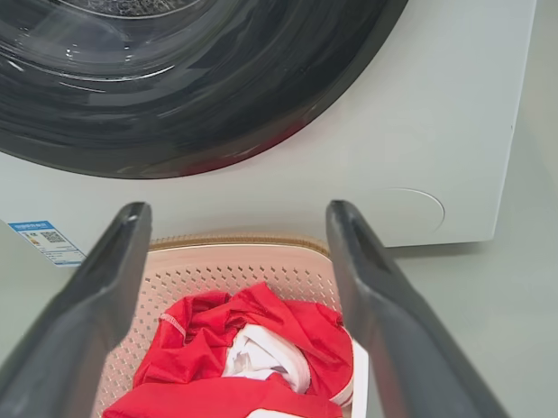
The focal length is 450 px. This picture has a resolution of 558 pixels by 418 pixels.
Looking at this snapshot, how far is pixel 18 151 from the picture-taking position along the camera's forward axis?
1.404 feet

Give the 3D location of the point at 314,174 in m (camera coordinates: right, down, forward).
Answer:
(0.036, -0.037, 0.465)

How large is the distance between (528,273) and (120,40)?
511 mm

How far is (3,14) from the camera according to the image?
1.212 ft

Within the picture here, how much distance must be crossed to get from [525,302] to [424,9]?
35.7cm

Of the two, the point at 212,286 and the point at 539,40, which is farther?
the point at 539,40

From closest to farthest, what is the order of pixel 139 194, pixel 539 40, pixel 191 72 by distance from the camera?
1. pixel 191 72
2. pixel 139 194
3. pixel 539 40

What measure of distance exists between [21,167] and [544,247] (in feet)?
2.045

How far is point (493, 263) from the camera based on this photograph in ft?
1.826

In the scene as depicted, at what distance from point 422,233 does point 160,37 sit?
362 mm

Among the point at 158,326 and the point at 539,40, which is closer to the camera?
the point at 158,326

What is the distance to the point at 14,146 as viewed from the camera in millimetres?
423

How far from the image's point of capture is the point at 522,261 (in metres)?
0.547

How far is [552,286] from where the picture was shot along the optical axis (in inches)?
20.46

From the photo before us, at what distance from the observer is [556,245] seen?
1.810 feet

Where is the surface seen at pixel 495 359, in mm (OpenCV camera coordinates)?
(229, 160, 481)

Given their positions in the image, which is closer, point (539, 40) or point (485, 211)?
point (485, 211)

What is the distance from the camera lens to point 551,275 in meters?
0.528

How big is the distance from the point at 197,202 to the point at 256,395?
21.6cm

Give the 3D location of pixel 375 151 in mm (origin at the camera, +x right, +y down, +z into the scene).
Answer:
(94, -57, 441)

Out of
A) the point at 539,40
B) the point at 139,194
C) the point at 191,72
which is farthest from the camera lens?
the point at 539,40

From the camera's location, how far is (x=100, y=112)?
1.297 ft

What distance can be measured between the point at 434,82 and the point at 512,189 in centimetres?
30.8
